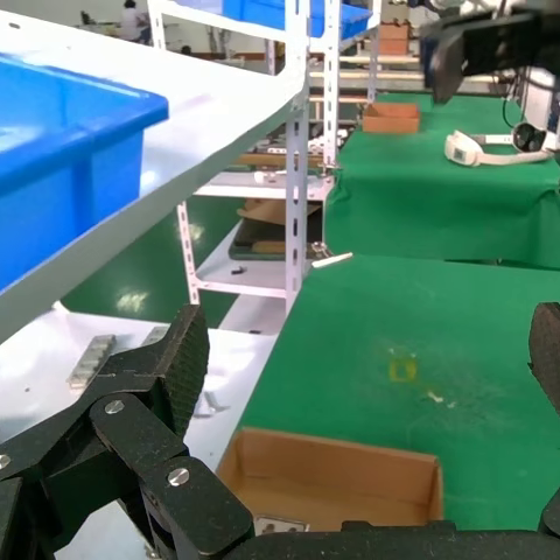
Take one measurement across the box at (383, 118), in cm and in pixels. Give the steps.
Physical size ≈ 17.8 cm
Opposite edges: (363, 118), (419, 118)
Size in pixels = 419 − 363 = 56 px
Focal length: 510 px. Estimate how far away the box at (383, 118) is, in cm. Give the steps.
Distance = focal length × physical size ÷ size in pixels = 510 × 17.8 ÷ 56 = 162.1 cm
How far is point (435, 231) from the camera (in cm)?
131.8
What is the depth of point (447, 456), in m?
0.488
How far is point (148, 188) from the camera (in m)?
0.322
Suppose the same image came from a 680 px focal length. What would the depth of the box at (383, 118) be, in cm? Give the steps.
Distance = focal length × physical size ÷ size in pixels = 680 × 17.8 ÷ 56 = 216.1 cm
